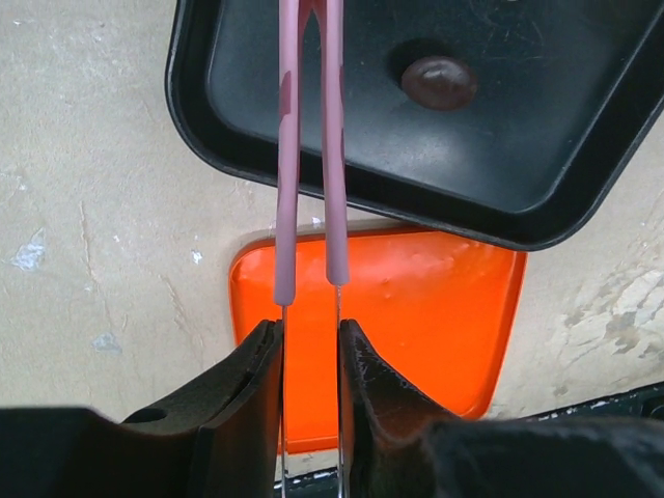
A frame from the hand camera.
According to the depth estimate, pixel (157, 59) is 20.4 cm from the camera.
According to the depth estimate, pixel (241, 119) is 22.2 cm from the camera.
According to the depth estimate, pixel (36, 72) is 19.9 cm from the camera.
